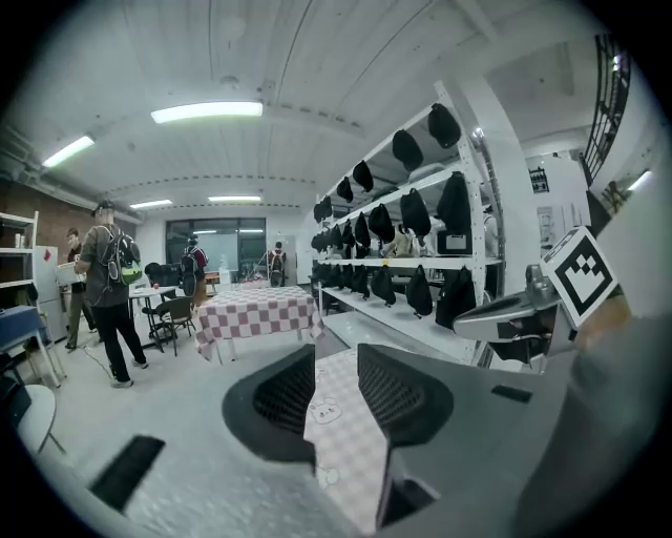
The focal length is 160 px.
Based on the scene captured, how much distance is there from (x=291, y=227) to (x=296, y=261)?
1058 mm

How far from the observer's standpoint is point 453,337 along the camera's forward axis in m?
0.676

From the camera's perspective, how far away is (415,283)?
0.711 meters

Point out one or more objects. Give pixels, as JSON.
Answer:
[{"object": "cloth", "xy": [341, 435]}]

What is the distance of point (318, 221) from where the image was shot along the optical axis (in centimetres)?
205.0

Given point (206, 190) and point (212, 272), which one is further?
point (212, 272)

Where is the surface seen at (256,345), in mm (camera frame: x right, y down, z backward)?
(-956, 937, -1683)

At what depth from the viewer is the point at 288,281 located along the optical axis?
459.0 centimetres

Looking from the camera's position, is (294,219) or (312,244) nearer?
(312,244)

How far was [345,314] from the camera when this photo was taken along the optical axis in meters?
2.298

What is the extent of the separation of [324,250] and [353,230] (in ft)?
2.094

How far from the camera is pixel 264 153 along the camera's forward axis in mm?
2098

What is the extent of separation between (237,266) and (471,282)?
5089mm

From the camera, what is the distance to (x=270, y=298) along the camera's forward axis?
1.085m

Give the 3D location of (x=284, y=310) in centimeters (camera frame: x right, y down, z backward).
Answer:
(-35.7, 29.4, -104.1)

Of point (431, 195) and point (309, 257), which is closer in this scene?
point (431, 195)

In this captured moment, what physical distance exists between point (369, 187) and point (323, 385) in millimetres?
1182

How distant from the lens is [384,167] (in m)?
1.174
